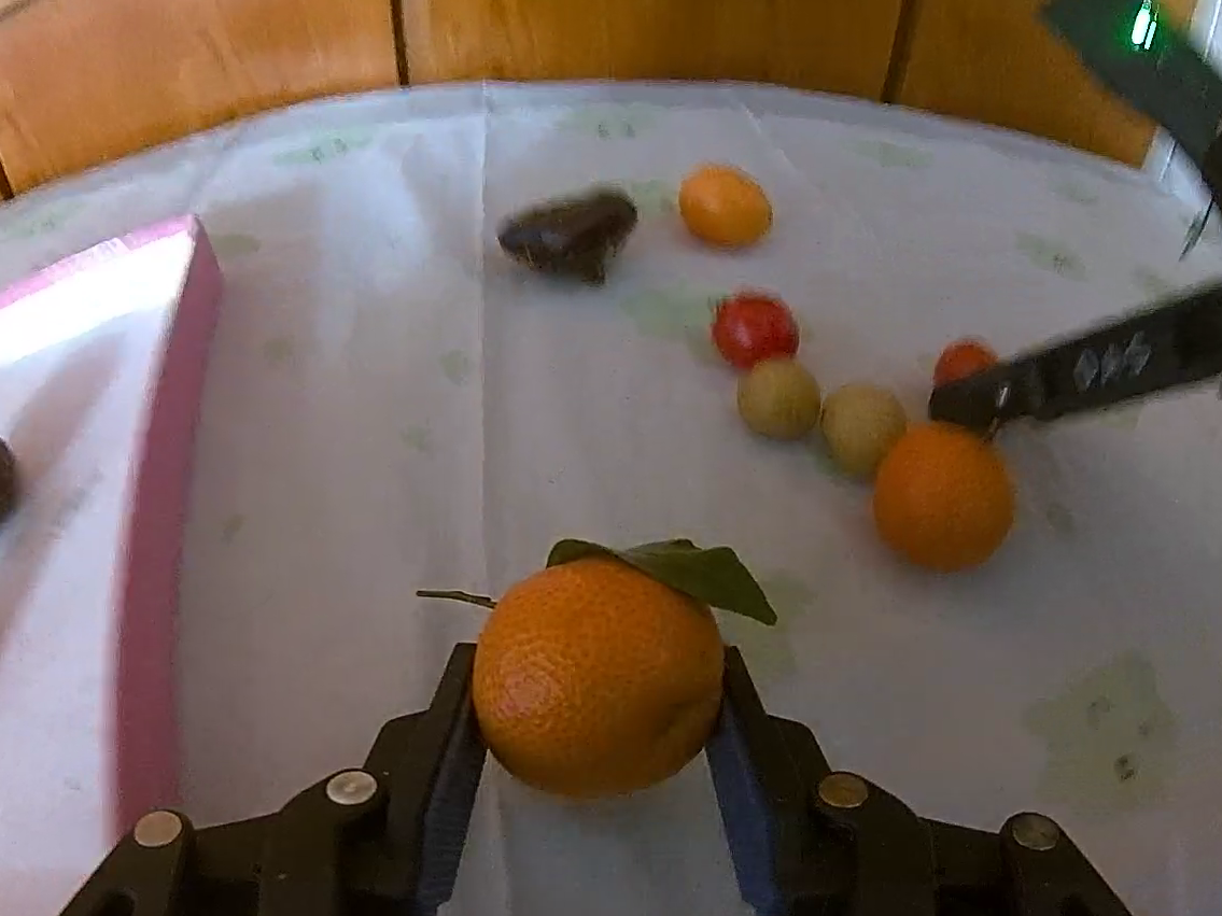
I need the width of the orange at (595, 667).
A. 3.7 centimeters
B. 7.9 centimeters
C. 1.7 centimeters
A.

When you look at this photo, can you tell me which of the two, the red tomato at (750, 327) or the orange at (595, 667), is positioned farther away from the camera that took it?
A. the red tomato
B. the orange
A.

